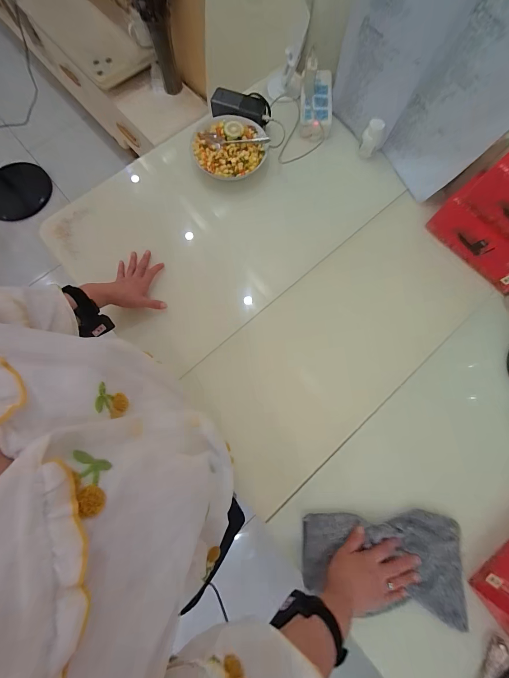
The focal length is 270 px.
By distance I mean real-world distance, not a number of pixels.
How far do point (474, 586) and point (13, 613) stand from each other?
64.1cm

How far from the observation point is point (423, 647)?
1.514ft

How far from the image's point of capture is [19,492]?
14.7 cm

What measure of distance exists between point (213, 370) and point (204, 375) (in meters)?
0.019

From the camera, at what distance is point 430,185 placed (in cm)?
60.7

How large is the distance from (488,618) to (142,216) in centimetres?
102.6

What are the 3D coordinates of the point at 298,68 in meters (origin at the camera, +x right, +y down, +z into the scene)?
(0.109, -0.677, 0.664)

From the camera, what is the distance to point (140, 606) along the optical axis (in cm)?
18.1

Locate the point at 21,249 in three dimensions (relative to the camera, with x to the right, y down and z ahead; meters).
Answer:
(-1.520, -0.588, 1.734)

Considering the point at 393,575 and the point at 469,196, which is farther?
the point at 469,196

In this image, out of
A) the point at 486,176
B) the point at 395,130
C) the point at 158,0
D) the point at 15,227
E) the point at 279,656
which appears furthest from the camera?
the point at 15,227

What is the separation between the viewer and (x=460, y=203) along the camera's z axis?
0.536m

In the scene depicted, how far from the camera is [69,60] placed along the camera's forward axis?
162.4cm

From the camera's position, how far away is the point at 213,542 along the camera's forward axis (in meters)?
0.382

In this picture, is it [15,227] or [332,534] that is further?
[15,227]

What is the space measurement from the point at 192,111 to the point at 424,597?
187.5cm

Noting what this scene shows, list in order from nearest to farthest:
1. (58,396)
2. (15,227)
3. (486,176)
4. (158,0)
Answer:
(58,396) → (486,176) → (158,0) → (15,227)

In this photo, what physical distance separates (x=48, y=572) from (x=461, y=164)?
0.836 meters

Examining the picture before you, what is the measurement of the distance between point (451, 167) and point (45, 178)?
89.56 inches

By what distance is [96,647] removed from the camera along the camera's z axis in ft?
0.495

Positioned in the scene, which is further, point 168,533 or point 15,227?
point 15,227

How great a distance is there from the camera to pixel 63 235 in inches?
24.29

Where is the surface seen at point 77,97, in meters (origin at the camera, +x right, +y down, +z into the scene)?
(-1.214, -1.659, 1.819)
